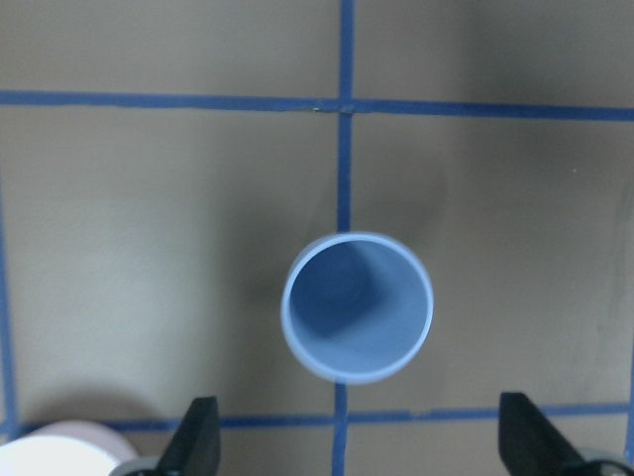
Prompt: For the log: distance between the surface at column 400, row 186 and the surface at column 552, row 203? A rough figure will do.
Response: 12 cm

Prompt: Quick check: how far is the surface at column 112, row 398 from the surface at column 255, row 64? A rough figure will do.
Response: 27 cm

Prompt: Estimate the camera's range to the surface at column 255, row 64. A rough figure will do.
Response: 33 cm

